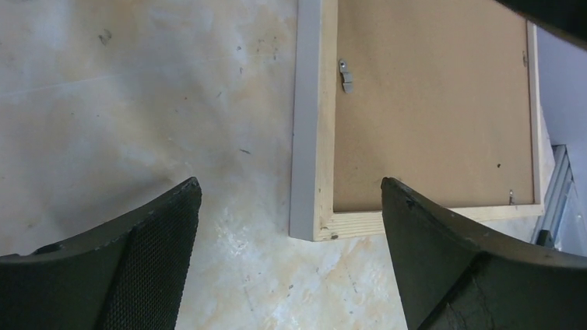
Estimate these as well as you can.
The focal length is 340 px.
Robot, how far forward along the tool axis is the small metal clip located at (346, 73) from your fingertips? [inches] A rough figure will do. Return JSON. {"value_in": 4}
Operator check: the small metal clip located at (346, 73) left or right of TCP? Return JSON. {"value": "right"}
